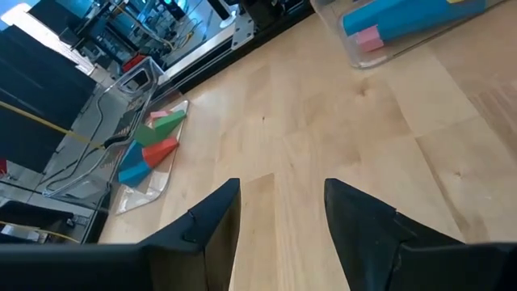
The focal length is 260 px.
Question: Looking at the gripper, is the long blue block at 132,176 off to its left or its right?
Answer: left

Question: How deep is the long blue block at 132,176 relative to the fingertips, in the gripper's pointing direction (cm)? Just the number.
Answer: 30.9

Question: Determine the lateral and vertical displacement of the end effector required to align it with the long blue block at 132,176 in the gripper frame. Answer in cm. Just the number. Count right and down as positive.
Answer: [-23.3, 14.4]

